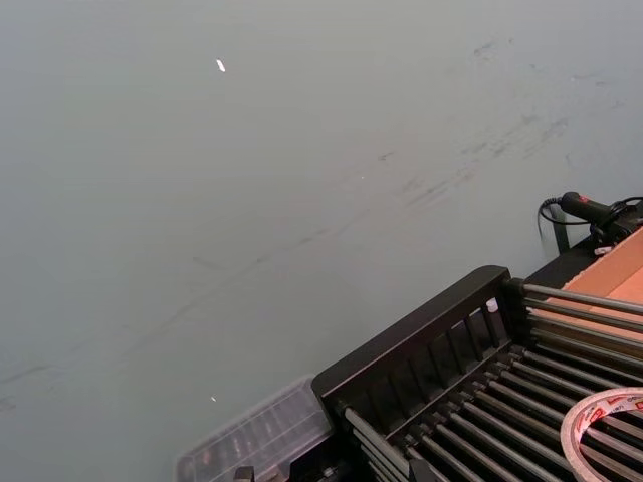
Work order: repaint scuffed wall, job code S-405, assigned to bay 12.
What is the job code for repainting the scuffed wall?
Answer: S-405
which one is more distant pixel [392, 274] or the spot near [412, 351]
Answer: Pixel [392, 274]
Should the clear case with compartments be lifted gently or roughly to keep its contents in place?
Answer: Gently
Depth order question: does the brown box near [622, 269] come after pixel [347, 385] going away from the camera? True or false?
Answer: True
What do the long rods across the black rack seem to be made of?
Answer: They seem to be made of metal.
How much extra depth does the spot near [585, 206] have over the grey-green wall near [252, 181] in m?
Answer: ~0.125 m
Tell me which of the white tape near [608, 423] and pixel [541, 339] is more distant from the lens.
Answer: Pixel [541, 339]
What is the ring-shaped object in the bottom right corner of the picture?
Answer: It looks like a roll of tape.
